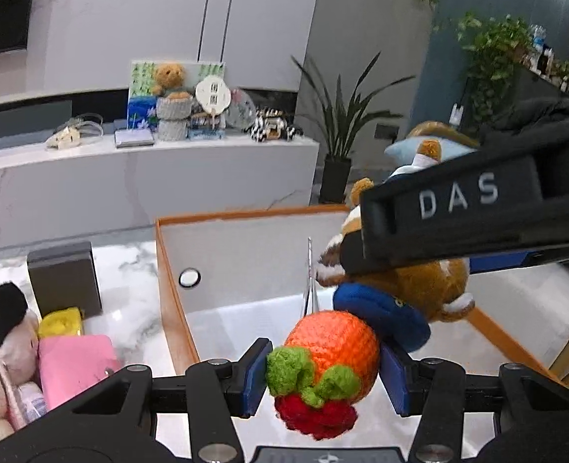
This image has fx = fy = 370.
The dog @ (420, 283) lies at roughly 0.141 meters from the camera.
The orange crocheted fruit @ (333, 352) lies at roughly 0.120 meters from the camera.
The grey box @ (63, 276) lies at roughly 0.326 meters from the camera.
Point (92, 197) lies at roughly 1.194 meters from the camera.
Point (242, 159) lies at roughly 1.408 meters from the camera.
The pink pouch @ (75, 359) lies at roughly 0.268 meters from the camera.
